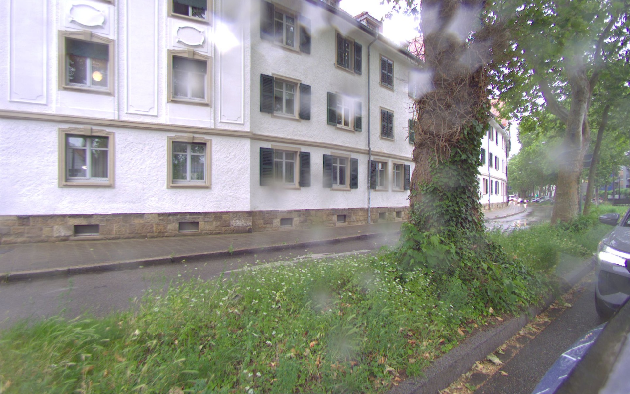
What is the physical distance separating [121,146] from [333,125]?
9088 mm

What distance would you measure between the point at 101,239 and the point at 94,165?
8.22ft

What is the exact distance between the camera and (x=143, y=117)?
37.1ft

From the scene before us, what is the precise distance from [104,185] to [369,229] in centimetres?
1028

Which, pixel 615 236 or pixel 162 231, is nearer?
pixel 615 236

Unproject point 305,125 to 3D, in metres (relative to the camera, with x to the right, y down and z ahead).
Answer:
(-0.24, -2.96, 14.76)

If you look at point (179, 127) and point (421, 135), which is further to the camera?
point (179, 127)

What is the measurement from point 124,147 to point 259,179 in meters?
4.88

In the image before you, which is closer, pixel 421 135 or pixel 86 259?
pixel 421 135

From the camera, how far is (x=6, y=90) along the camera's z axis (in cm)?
979

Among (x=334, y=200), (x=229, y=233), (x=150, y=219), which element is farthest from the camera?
(x=334, y=200)

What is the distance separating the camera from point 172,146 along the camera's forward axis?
11.8m

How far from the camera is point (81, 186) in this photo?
415 inches

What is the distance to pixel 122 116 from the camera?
11.0 meters

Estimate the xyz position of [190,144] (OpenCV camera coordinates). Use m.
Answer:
(-4.48, -1.74, 12.12)

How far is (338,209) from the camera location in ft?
52.4

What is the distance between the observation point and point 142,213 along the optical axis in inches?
442

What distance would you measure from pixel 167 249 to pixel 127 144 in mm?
4350

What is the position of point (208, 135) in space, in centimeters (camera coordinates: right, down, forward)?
(-384, -207, 1222)

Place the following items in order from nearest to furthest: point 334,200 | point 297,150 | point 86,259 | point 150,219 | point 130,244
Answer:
1. point 86,259
2. point 130,244
3. point 150,219
4. point 297,150
5. point 334,200

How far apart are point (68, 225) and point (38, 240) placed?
84 centimetres

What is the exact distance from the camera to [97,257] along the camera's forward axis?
795 cm

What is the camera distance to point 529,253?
6.07 metres
